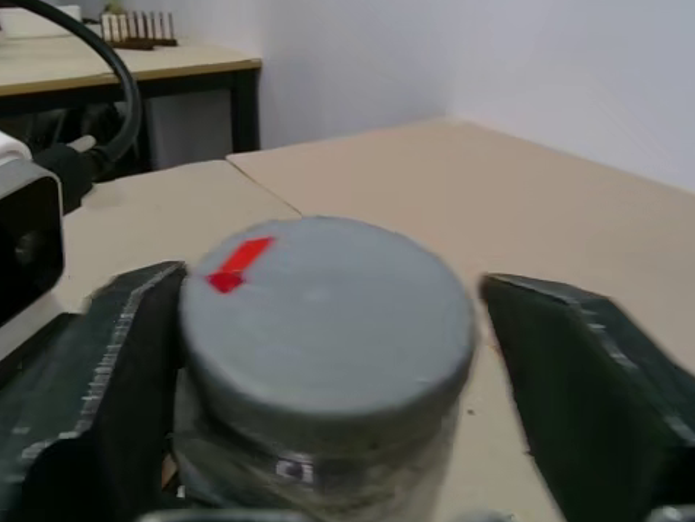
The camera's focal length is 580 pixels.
Q1. How far is the lid near 325,309 from me, looking through this camera? Reply in plain English.
A1. Looking through the camera, the lid near 325,309 is about 8.6 cm away.

Q2. Tell me how far it is between point 520,298 and the lid near 325,309. Reply in plain English.
A2. distance from point 520,298 to the lid near 325,309 is roughly 2.8 cm

Q3. Estimate the distance between the camera and point 286,384. Reply in plain English.
A3. The camera sees point 286,384 at a depth of 7.5 cm.

Q4. the depth at point 268,420? Reply in plain English.
A4. Looking through the camera, point 268,420 is about 7.4 cm away.

Q5. What distance is point 147,277 from the camera at? Reply in plain English.
A5. From the lens, point 147,277 is about 8.0 cm away.

Q6. Find the depth of point 274,468. Reply in plain English.
A6. Point 274,468 is at a depth of 8.1 cm.

Q7. Would you say point 640,343 lies more than 3 cm from where the camera is?
A7. Yes

